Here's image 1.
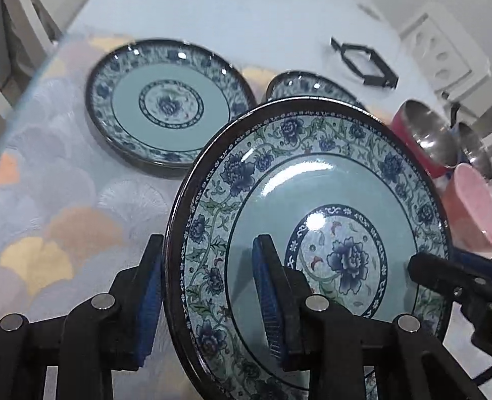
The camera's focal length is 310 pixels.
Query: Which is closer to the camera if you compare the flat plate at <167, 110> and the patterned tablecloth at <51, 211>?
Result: The patterned tablecloth is nearer the lens.
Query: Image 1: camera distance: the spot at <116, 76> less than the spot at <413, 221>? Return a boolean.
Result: false
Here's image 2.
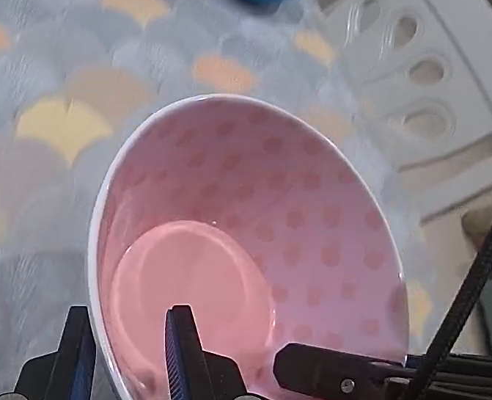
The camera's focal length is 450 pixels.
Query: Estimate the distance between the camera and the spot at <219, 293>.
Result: 197 millimetres.
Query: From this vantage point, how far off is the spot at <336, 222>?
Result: It's about 197 millimetres away.
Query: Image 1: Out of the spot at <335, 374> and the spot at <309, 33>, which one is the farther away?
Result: That would be the spot at <309, 33>.
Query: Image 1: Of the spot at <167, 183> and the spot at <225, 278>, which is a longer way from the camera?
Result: The spot at <167, 183>, by depth.
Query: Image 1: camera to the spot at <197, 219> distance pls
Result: The depth is 120 millimetres.
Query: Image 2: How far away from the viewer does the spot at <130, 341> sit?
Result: 159 millimetres or so.
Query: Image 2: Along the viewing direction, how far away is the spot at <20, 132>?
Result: 225 millimetres.
